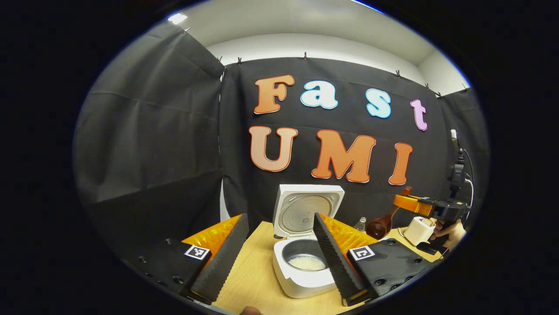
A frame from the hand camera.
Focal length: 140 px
Tell me how far into the scene the point at (356, 90) sits, measured from the camera. Use inches. Reply in plain English.
Answer: The camera is separated from the point at (356, 90) by 27.2 in.
Is the point at (219, 253) farther from the camera than the point at (255, 234)? (Y/N)
Answer: N
Give me the depth of the point at (185, 244). Use inches. Reply in plain English.
Answer: In this image, the depth of the point at (185, 244) is roughly 2.6 in.
depth of the point at (194, 69)
Use inches. Reply in plain English.
Answer: The distance between the camera and the point at (194, 69) comes out to 22.3 in.
As seen in the photo, which lies farther from the camera: the point at (395, 177) or the point at (307, 192)? Reply in plain English.
Answer: From the camera's viewpoint, the farther of the point at (395, 177) and the point at (307, 192) is the point at (395, 177).
Measure the straight-line distance from the point at (219, 253) to the point at (307, 192). Use inches. Reply in plain English.
Answer: The real-world distance between the point at (219, 253) and the point at (307, 192) is approximately 14.1 in.
